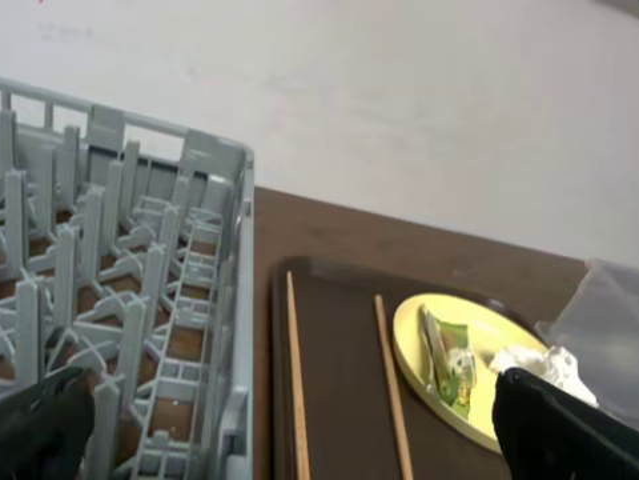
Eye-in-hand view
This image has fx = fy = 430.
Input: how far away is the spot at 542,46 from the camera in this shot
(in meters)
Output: Along the camera's viewing axis, the spot at 542,46 is 0.590 m out.
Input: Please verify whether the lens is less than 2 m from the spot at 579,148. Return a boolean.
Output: True
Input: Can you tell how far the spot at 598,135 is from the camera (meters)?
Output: The z-distance from the camera to the spot at 598,135 is 0.674 m.
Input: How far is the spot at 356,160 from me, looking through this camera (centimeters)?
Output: Measured from the camera, the spot at 356,160 is 63.2 cm away.
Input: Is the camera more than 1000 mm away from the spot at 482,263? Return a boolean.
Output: False
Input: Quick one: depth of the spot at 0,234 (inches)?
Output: In camera coordinates, the spot at 0,234 has a depth of 12.9 in.
